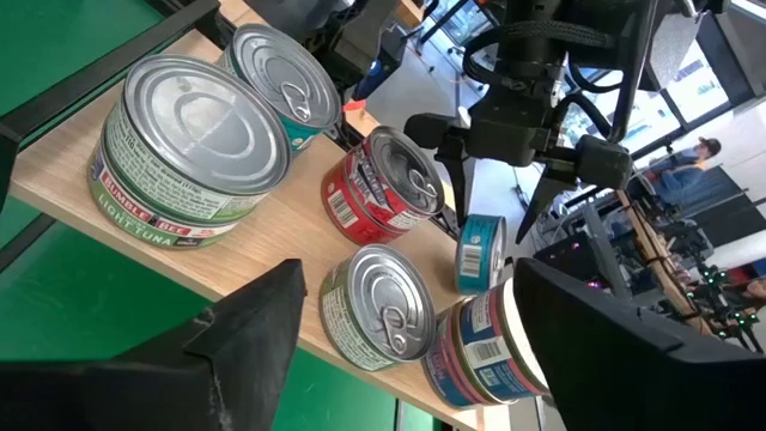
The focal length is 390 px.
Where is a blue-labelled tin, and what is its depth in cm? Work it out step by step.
Location: (500, 358)
Edge pixels: (481, 296), (515, 398)
Apparent size = sqrt((515 - 481)^2 + (398 - 296)^2) = 108 px
Physical size ≈ 7.4 cm
Depth = focal length * physical size / apparent size = 390 * 7.4 / 108 = 26.7 cm
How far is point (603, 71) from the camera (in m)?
0.279
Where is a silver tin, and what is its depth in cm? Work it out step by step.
Location: (405, 168)
Edge pixels: (373, 130), (440, 209)
Apparent size = sqrt((440 - 373)^2 + (209 - 130)^2) = 104 px
Physical size ≈ 8.5 cm
Depth = focal length * physical size / apparent size = 390 * 8.5 / 104 = 31.9 cm
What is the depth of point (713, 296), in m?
2.797
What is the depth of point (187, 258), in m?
0.220
